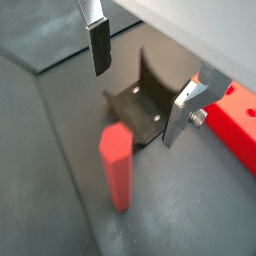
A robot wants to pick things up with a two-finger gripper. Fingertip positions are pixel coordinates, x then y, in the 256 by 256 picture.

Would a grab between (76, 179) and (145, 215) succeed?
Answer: No

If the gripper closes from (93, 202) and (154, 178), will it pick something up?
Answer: No

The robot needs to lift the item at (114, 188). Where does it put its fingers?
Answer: [[93, 165], [141, 154]]

